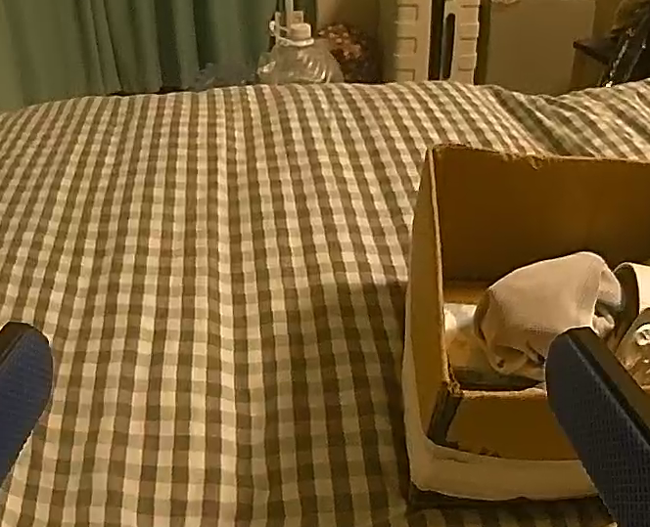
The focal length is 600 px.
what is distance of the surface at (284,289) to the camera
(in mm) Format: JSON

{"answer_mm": 429}

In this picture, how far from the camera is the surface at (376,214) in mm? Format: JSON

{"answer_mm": 483}

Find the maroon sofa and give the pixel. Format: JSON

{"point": null}

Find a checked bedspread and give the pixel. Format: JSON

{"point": [175, 273]}

